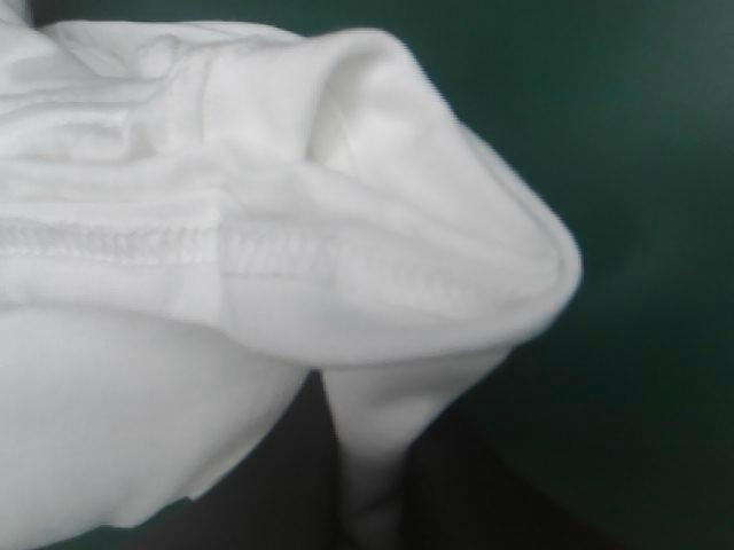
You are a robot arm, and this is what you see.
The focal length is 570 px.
Say whether the point at (x=514, y=69) is located less than 20 centimetres from the camera that shot this. Answer: yes
What is the distance between the camera and the point at (x=514, y=496) (cm)? Round it. Spell it out. Answer: seven centimetres
how far away is the point at (x=431, y=520) from the camera in this shot
Report lengths in cm. Round it. Spell it out. Answer: seven centimetres
